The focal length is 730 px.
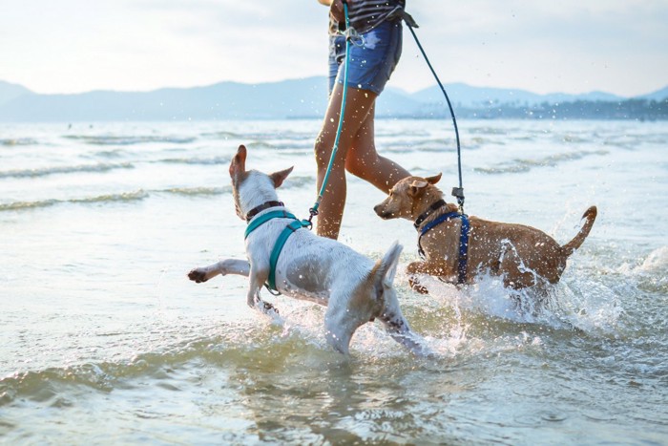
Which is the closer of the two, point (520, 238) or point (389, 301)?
point (389, 301)

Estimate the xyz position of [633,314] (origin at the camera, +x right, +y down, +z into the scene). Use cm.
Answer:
(200, 61, 491)

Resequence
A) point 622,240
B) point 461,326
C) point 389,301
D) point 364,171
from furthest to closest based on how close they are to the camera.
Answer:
point 622,240 → point 364,171 → point 461,326 → point 389,301

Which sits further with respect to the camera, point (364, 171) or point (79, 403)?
point (364, 171)

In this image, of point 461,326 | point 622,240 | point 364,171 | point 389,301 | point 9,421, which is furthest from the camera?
point 622,240

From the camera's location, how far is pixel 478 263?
498cm

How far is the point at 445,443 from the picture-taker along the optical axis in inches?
109

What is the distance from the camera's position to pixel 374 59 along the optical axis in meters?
5.17

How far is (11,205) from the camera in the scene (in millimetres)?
8914

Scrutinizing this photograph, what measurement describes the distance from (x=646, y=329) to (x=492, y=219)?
14.3 ft

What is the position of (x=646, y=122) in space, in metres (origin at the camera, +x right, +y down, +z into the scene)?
(31.23, -10.01, 73.31)

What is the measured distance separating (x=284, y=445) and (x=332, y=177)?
274 cm

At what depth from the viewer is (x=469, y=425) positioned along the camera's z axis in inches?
116

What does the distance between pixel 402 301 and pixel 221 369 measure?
1.84 m

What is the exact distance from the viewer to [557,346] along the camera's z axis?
4.20 metres

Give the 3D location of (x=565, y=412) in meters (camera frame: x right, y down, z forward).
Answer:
(0.99, 0.80, 3.12)

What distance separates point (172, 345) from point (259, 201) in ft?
3.08

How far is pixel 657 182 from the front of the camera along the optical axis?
12.9 metres

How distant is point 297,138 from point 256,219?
901 inches

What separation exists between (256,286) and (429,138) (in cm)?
2432

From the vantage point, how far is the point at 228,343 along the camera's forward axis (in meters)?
4.02

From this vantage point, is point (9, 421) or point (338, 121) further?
point (338, 121)

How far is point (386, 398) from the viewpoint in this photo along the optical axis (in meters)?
3.26
